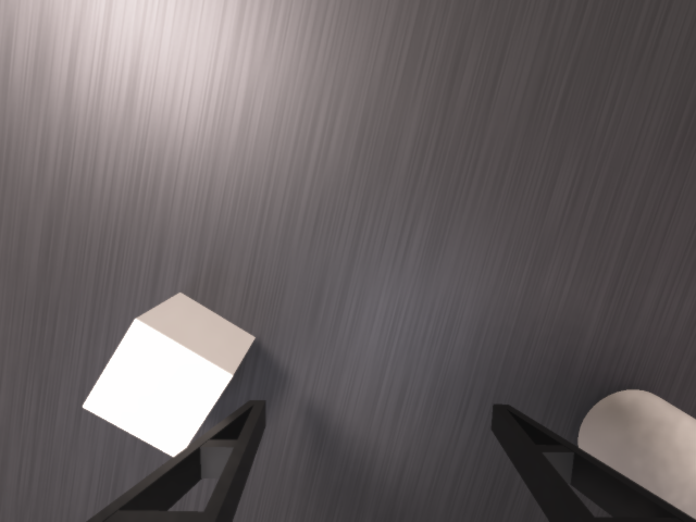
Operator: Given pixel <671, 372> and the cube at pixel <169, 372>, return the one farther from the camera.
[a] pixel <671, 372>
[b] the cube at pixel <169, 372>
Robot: a
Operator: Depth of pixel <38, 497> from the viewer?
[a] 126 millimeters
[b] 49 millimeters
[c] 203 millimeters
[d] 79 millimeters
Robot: a
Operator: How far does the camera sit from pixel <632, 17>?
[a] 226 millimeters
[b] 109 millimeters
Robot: b
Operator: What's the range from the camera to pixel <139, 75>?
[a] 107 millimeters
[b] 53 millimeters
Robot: a
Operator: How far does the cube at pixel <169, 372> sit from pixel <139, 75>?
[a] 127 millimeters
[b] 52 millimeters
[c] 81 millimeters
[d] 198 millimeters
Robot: c
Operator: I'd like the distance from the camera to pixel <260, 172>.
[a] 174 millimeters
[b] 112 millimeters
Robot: b
